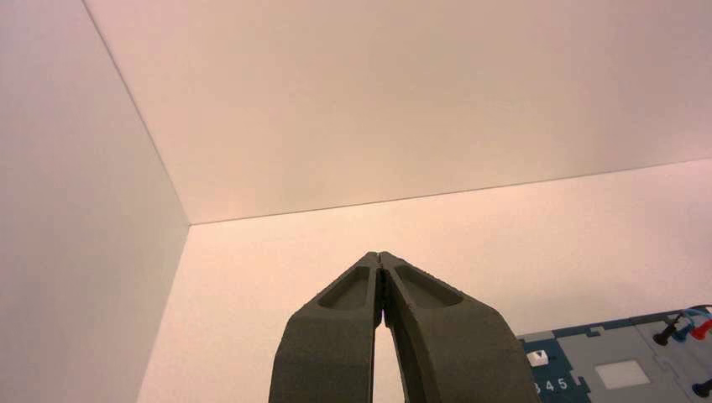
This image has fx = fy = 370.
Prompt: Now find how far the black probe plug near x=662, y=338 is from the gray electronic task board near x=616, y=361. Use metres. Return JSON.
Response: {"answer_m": 0.06}

